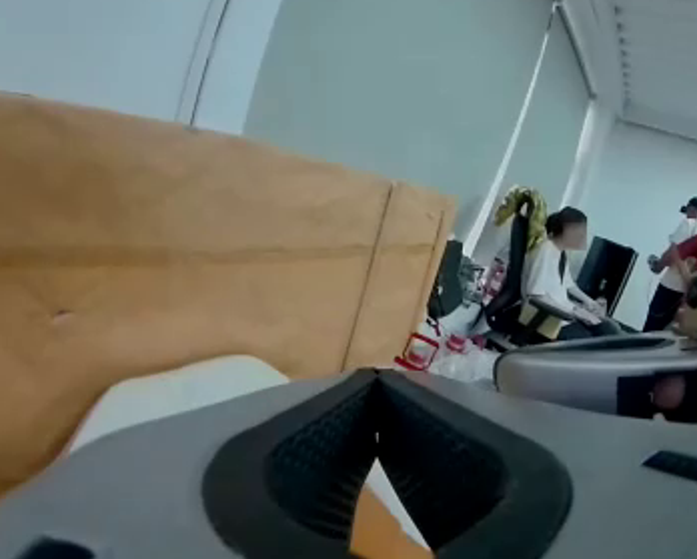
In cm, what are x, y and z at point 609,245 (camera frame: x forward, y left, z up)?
(254.8, -276.5, 25.4)

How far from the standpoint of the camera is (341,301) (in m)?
0.866

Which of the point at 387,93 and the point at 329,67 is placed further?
the point at 387,93

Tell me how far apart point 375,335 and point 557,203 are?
104.27 inches

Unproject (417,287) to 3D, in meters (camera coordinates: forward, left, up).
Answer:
(1.091, -0.250, -0.033)

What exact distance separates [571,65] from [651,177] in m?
2.115

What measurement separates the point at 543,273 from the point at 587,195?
2.146 metres

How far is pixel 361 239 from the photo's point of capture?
0.802 m

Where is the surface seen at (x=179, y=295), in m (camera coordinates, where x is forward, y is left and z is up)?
(0.563, 0.329, -0.039)

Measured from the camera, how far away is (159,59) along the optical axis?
38.7 centimetres

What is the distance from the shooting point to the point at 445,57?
933 mm

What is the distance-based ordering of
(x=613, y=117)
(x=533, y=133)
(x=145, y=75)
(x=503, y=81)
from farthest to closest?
(x=613, y=117) → (x=533, y=133) → (x=503, y=81) → (x=145, y=75)

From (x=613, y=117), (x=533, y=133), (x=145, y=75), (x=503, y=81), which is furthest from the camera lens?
(x=613, y=117)

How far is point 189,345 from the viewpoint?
623mm

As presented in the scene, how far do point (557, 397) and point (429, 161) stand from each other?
1236mm

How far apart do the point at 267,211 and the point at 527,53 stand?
175.7 cm

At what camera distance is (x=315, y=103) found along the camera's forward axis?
29.91 inches

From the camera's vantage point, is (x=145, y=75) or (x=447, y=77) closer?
(x=145, y=75)

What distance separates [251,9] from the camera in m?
0.404

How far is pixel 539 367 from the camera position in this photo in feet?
0.326

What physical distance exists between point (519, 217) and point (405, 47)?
1094mm

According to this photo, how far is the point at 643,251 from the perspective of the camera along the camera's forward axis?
263.7 centimetres

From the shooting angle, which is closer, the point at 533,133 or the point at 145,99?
the point at 145,99
